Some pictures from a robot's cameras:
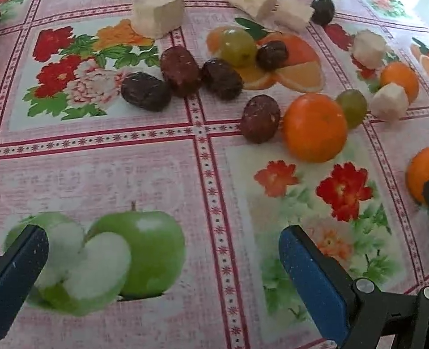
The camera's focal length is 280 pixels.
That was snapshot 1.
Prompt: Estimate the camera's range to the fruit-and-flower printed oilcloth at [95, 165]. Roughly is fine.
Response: 126mm

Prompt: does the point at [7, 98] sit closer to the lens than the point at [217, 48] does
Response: Yes

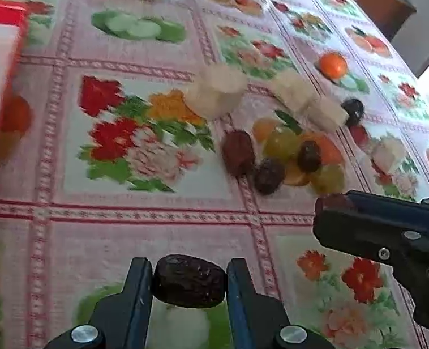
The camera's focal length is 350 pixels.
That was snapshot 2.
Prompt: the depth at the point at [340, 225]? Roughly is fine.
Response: 144mm

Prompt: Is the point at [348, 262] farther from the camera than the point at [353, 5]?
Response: No

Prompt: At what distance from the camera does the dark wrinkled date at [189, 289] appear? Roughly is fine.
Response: 109mm

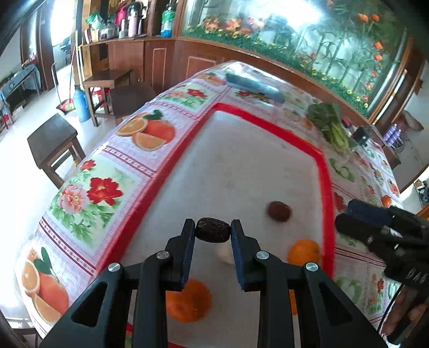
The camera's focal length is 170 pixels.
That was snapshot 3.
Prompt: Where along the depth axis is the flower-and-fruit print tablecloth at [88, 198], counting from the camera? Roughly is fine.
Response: 136mm

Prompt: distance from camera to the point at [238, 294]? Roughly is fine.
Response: 123mm

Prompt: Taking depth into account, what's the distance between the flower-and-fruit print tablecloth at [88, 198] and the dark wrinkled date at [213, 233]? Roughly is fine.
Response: 133mm

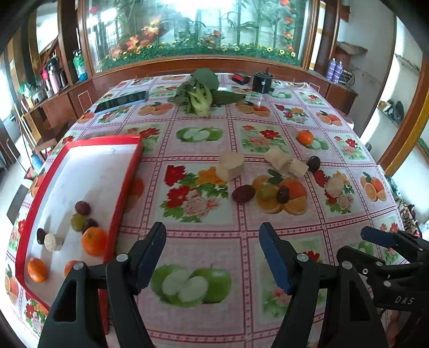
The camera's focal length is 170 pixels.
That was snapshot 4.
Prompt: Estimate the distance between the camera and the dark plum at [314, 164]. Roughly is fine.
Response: 238mm

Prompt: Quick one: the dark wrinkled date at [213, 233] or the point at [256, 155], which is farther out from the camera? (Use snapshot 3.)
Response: The point at [256, 155]

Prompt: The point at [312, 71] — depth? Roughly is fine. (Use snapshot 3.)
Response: 870mm

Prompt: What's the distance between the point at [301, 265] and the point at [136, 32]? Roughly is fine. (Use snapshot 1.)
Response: 174mm

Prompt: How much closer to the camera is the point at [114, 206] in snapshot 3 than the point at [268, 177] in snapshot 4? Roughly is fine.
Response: 96mm

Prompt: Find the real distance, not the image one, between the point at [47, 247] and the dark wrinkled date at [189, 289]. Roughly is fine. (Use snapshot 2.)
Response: 82mm

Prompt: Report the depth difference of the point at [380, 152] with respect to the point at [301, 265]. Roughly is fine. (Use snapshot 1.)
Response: 66mm

